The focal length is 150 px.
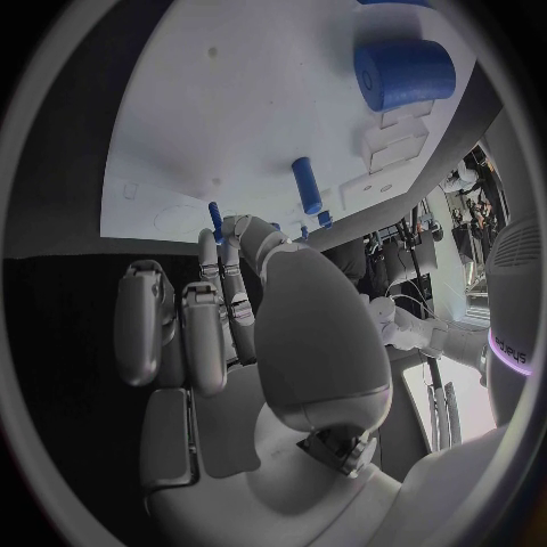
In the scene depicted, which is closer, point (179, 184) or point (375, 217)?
point (179, 184)

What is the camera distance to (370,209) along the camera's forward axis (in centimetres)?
33.2

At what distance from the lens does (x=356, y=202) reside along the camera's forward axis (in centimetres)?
24.6

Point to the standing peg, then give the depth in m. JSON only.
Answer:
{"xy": [305, 184], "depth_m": 0.111}

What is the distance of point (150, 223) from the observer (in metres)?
0.137

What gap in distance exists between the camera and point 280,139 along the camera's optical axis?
0.293 feet

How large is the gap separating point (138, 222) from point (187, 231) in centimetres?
6.7

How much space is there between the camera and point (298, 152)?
0.104 m

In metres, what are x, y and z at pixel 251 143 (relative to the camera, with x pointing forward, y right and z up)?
(0.085, -0.012, 0.068)

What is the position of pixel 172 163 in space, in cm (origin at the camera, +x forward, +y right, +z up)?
(7.5, -6.1, 5.5)

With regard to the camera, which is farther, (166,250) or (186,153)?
(166,250)

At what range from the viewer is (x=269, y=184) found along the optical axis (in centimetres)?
13.4

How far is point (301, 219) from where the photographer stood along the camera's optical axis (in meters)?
0.260

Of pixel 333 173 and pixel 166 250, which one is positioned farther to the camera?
pixel 166 250

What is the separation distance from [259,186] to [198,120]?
8.0 cm

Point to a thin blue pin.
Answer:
(214, 215)

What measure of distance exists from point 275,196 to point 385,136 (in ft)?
0.402

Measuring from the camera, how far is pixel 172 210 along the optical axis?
5.26 inches

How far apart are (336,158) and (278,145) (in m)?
0.079
